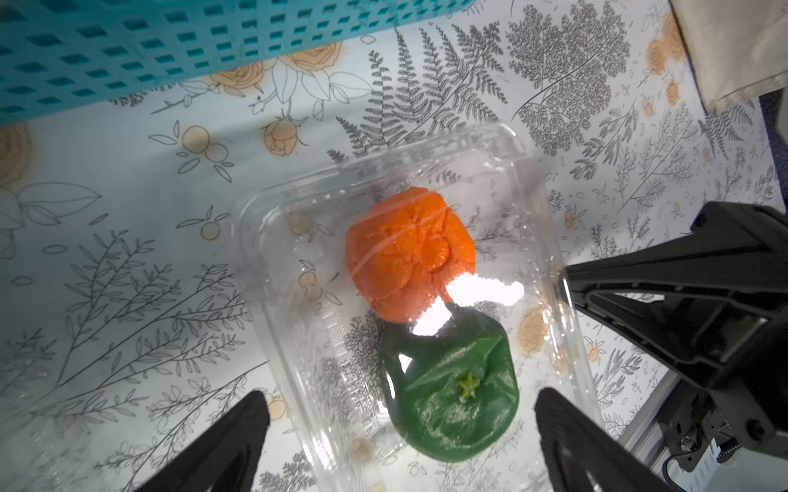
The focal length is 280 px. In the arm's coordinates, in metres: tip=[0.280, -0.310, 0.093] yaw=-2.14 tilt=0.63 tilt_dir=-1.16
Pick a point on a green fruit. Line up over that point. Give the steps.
Green fruit: pixel (452, 397)
Going straight down, the gripper lands at: (351, 341)
Gap right in the image ≈ 0.038 m
Gap up in the image ≈ -0.016 m
Image right, in the arm's axes = (cos(yaw), sin(yaw)) = (cos(-2.14), sin(-2.14)) = (-0.539, -0.842)
Image up, in the arm's axes = (-sin(yaw), cos(yaw)) = (0.842, -0.539)
Move = gap right × image right + gap up × image up = 0.038 × (-0.539, -0.842) + (-0.016) × (0.842, -0.539) = (-0.034, -0.023) m
Goal = tip + move = (0.280, -0.310) + (-0.034, -0.023) = (0.246, -0.333) m
Length of the move = √((-0.034)² + (-0.023)²) = 0.041 m
Lined up before moving (within 0.02 m)? 0.041 ≥ 0.02, so no
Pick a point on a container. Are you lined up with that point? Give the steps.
Container: pixel (318, 325)
Going straight down, the gripper lands at: (351, 341)
Gap right in the image ≈ -0.019 m
Gap up in the image ≈ 0.011 m
Image right, in the arm's axes = (cos(yaw), sin(yaw)) = (cos(-2.14), sin(-2.14)) = (-0.539, -0.842)
Image up, in the arm's axes = (-sin(yaw), cos(yaw)) = (0.842, -0.539)
Move = gap right × image right + gap up × image up = -0.019 × (-0.539, -0.842) + 0.011 × (0.842, -0.539) = (0.020, 0.010) m
Goal = tip + move = (0.280, -0.310) + (0.020, 0.010) = (0.300, -0.300) m
Length of the move = √(0.020² + 0.010²) = 0.022 m
Lined up (within 0.02 m)? 0.022 ≥ 0.02, so no
